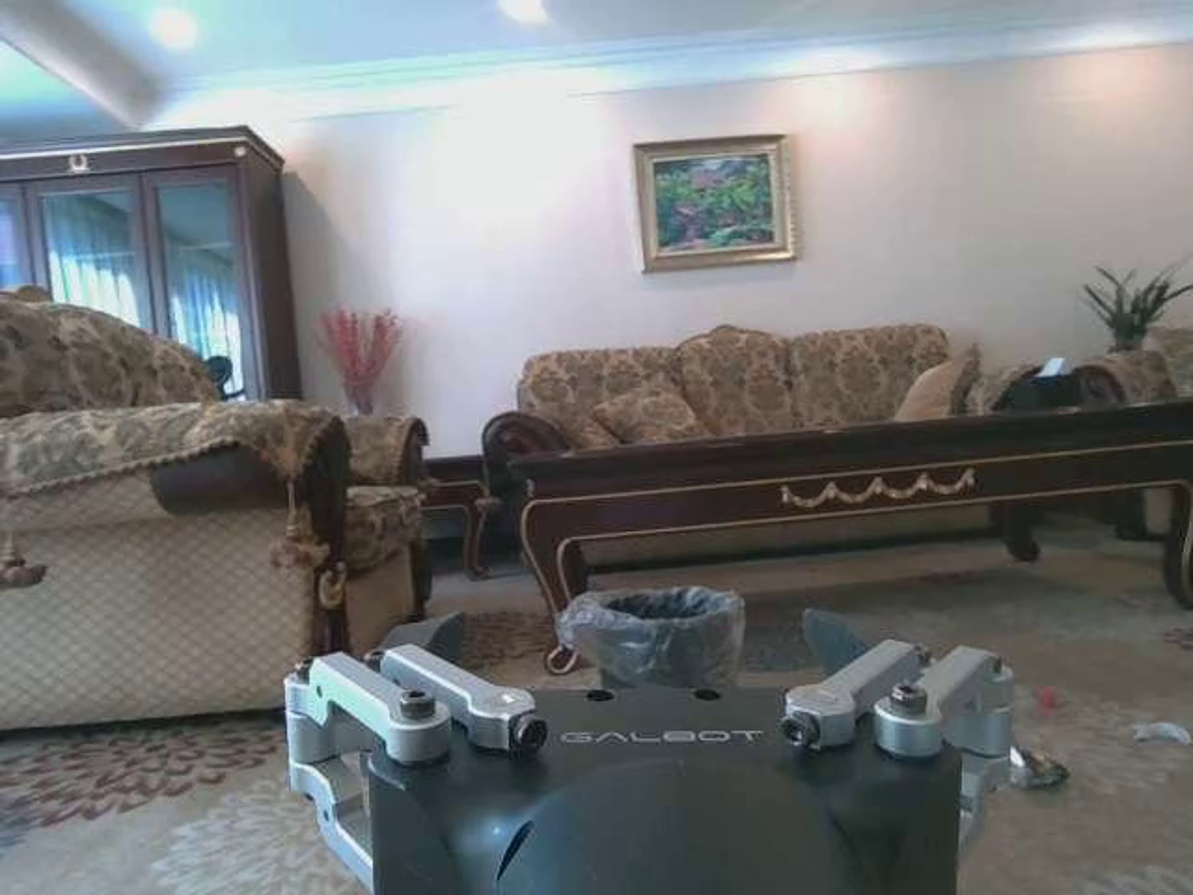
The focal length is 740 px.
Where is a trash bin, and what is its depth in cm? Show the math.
Location: (653, 633)
Opposite edges: (558, 637), (742, 637)
Apparent span = 742 - 558 = 184 px
True span: about 29.5 cm
Distance from the camera = focal length * true span / apparent span = 740 * 29.5 / 184 = 118.6 cm
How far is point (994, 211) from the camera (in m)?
3.894
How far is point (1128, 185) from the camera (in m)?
3.901
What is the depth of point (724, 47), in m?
3.858
